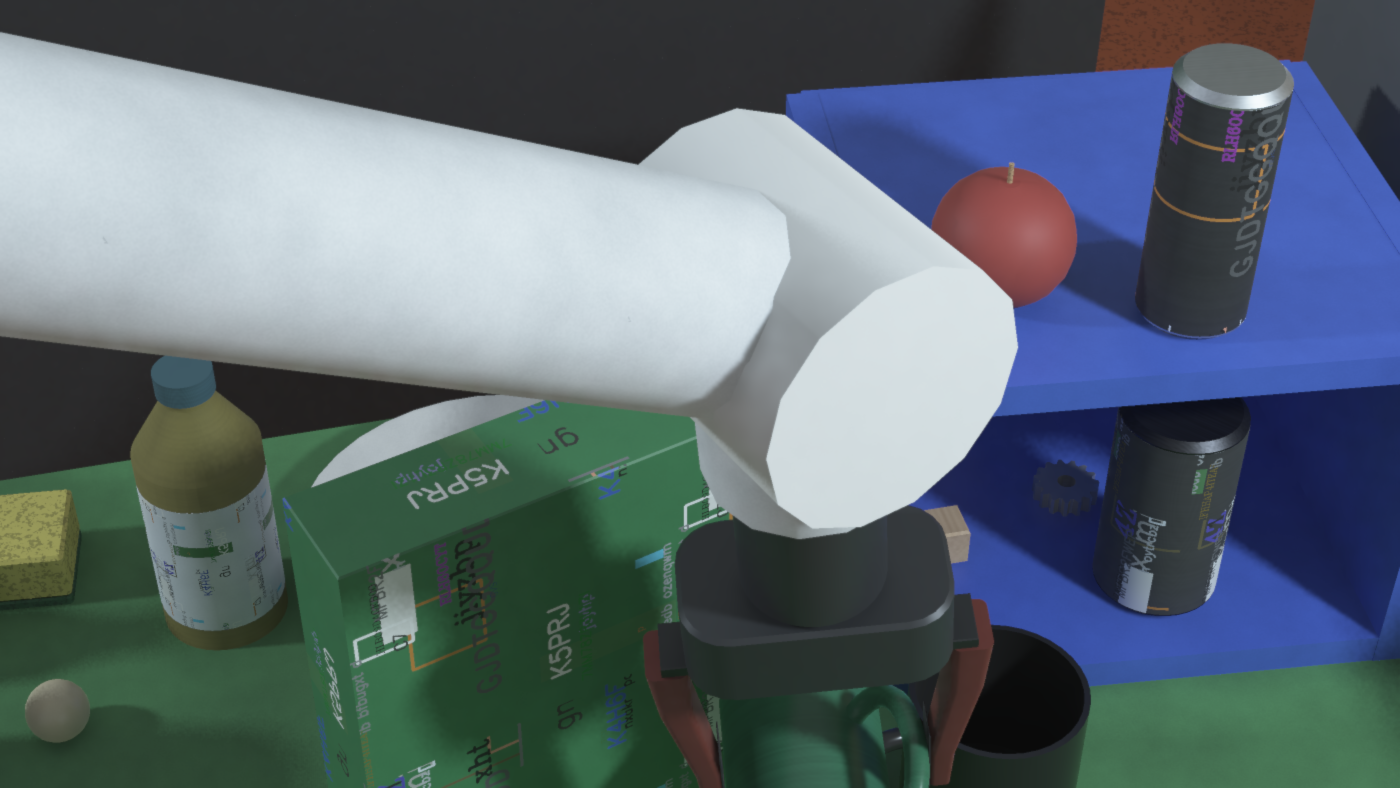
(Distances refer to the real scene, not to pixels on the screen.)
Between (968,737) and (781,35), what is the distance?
66.5cm

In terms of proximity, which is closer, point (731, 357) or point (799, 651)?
point (731, 357)

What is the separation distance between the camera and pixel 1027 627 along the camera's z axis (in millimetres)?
1140

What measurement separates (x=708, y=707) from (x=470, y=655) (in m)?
0.150

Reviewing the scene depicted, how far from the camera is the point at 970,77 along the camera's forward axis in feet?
5.424

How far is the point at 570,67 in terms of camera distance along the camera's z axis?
5.112 feet

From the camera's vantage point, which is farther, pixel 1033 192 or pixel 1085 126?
pixel 1085 126

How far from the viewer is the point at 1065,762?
0.997 meters

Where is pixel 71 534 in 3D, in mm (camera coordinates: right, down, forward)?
(-345, 77, 1184)

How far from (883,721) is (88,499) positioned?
477 millimetres

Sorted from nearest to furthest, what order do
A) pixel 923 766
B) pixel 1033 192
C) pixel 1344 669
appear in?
1. pixel 923 766
2. pixel 1033 192
3. pixel 1344 669

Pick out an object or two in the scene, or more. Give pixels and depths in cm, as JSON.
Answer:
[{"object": "ball", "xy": [57, 710], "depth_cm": 107.8}, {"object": "gear", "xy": [1065, 488], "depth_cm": 121.0}]

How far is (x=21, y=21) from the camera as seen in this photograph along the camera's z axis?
1430 mm

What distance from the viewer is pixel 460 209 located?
1.870 ft

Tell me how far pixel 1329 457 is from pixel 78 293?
0.833m

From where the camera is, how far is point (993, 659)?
1.056 meters

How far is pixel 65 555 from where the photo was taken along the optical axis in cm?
116.1

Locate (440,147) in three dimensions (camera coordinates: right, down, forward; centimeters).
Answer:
(-6.9, -6.6, 57.6)
